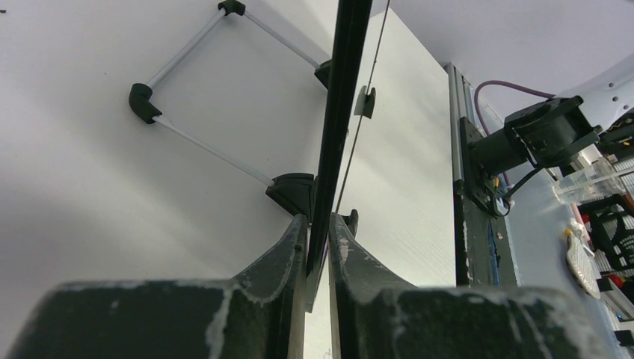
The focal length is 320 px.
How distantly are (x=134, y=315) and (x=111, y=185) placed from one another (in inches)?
6.28

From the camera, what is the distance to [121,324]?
0.03m

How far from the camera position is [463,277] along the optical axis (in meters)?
0.35

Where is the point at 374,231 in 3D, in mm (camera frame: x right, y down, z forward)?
(46, 45, 287)

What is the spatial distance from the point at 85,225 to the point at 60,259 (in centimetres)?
1.7

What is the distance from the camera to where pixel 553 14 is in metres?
0.62

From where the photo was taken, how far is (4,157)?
142 mm

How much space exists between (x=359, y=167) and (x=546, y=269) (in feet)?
1.43

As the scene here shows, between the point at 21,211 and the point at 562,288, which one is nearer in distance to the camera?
the point at 21,211

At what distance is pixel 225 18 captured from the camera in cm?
28.1

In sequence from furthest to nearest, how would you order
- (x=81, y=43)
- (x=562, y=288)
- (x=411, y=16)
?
(x=411, y=16), (x=562, y=288), (x=81, y=43)

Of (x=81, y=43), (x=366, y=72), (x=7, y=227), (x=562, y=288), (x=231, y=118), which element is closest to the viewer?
(x=7, y=227)

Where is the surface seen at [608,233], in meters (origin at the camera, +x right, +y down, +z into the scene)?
(3.013, 0.560, 3.370)

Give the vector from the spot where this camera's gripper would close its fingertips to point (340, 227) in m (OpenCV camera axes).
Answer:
(0.009, -0.001, -0.028)

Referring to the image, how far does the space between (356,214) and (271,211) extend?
0.08m

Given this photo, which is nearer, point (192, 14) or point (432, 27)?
point (192, 14)

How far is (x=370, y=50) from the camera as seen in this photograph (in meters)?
0.45

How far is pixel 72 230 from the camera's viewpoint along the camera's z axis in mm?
146

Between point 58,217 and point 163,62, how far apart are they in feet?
0.40

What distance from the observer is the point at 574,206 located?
0.91 meters

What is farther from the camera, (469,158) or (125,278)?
(469,158)

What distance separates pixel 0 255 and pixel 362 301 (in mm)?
163

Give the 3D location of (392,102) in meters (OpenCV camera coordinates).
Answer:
(0.092, -0.103, 0.428)

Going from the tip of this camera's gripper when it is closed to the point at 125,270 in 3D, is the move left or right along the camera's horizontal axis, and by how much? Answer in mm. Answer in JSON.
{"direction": "left", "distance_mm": 92}

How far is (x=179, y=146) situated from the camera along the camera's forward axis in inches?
7.82

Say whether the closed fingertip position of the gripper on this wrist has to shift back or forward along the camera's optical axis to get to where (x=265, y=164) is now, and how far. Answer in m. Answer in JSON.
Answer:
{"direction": "forward", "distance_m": 0.090}

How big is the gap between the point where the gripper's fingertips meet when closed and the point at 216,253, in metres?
0.07
